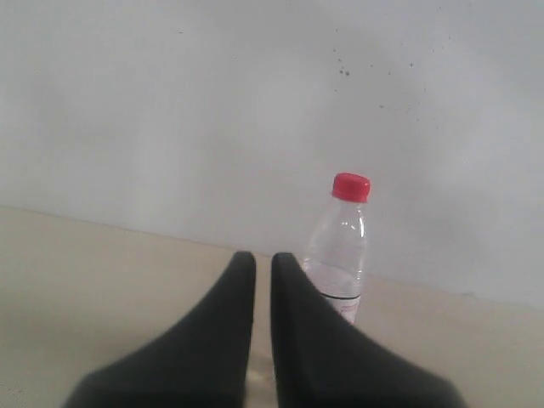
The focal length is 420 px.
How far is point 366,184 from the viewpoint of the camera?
37.9 centimetres

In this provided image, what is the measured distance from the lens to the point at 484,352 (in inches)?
23.11

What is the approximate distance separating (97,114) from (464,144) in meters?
0.584

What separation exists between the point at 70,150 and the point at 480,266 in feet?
2.358

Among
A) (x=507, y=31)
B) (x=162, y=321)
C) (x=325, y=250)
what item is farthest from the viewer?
(x=507, y=31)

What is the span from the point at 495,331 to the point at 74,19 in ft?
2.587

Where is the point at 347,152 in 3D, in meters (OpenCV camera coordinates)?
(0.124, -0.052, 0.675)

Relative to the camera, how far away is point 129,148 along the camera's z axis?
26.70 inches

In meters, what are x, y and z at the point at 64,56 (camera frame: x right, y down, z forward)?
(-0.313, -0.195, 0.642)

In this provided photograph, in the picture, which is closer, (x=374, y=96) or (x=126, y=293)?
(x=126, y=293)

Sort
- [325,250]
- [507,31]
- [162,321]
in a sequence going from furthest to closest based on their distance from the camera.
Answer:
1. [507,31]
2. [162,321]
3. [325,250]

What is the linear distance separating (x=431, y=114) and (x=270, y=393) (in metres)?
0.469

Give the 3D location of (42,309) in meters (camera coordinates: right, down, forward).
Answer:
(-0.262, 0.145, 0.488)

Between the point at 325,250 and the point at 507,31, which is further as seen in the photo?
the point at 507,31

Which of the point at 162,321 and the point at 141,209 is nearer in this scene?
the point at 162,321

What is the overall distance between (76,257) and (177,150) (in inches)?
8.55

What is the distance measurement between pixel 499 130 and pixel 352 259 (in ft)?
1.410

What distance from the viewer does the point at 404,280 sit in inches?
29.15

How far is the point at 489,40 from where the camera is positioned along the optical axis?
24.76 inches

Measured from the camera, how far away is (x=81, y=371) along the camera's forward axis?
1.352ft

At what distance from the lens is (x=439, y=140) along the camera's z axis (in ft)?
2.199

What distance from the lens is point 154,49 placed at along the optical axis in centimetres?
63.5

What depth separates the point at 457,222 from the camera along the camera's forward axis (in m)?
0.708
